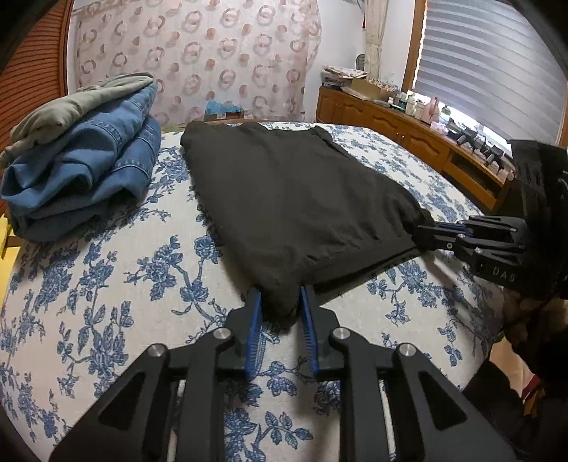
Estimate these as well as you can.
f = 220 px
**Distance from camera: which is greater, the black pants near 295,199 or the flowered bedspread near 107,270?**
black pants

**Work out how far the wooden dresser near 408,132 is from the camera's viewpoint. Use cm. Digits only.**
118.8

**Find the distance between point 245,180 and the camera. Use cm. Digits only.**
19.7

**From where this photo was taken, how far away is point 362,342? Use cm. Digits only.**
6.9

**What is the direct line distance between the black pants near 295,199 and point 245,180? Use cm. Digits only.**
5.1

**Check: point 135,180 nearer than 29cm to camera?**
yep

